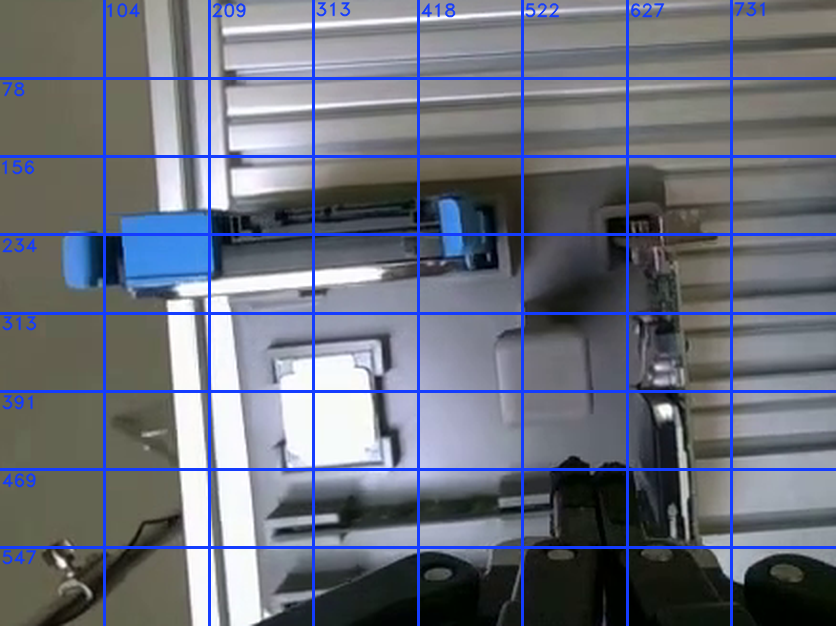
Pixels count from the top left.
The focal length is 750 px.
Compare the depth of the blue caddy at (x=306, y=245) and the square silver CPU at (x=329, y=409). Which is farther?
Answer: the square silver CPU
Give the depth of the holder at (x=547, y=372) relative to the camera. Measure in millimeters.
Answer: about 229 mm
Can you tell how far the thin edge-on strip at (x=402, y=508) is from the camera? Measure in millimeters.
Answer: about 369 mm
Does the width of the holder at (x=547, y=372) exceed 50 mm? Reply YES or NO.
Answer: NO
